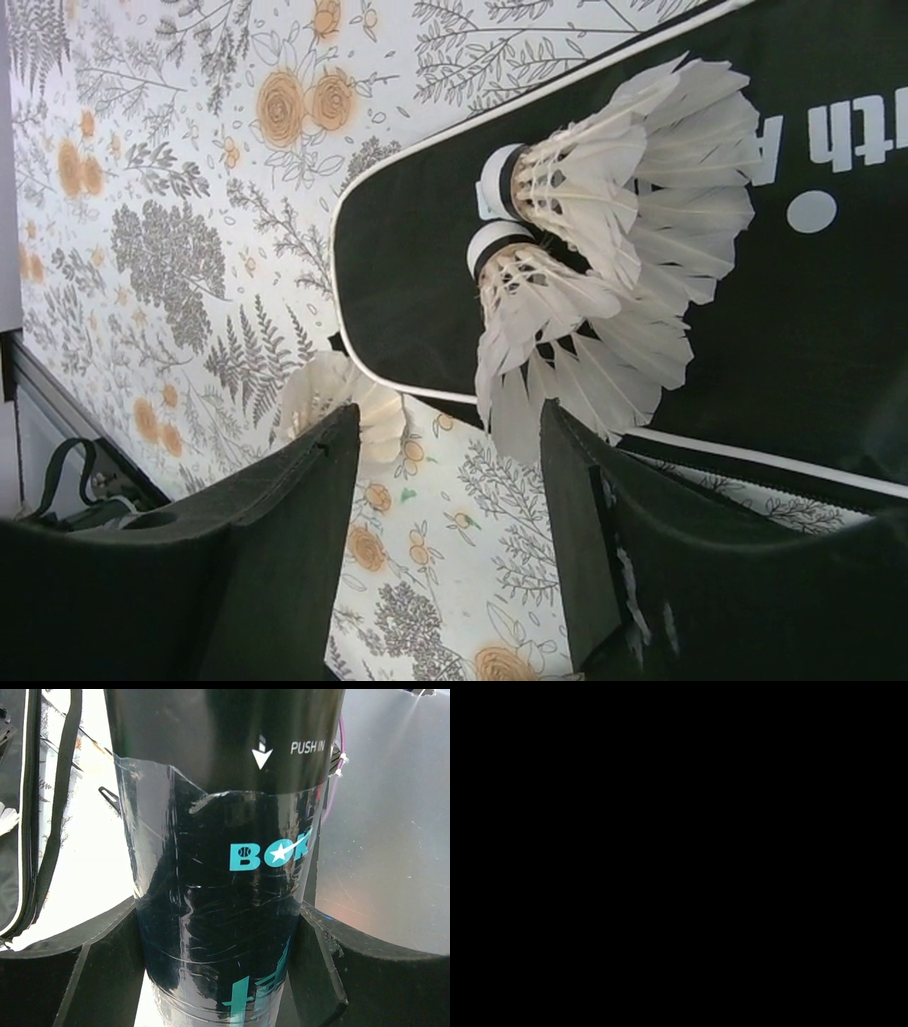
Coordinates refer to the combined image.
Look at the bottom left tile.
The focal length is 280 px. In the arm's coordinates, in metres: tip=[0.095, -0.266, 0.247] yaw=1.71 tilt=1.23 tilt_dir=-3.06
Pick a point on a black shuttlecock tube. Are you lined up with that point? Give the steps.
Black shuttlecock tube: pixel (218, 901)
Where the gripper would land if lowered vertically: (216, 893)
Error right in the picture ≈ -0.011 m
Error up in the picture ≈ -0.019 m
Picture right, in the arm's axes = (cos(yaw), sin(yaw)) = (cos(1.71), sin(1.71)) = (-0.139, 0.990)
Picture up, in the arm's axes = (-sin(yaw), cos(yaw)) = (-0.990, -0.139)
Move = error right * picture right + error up * picture up = -0.011 * (-0.139, 0.990) + (-0.019) * (-0.990, -0.139) = (0.020, -0.008) m
Goal = tip + move = (0.095, -0.266) + (0.020, -0.008) = (0.115, -0.274) m
Distance to move = sqrt(0.020^2 + (-0.008)^2) = 0.022 m
Lined up (within 0.02 m)? 0.022 >= 0.02, so no
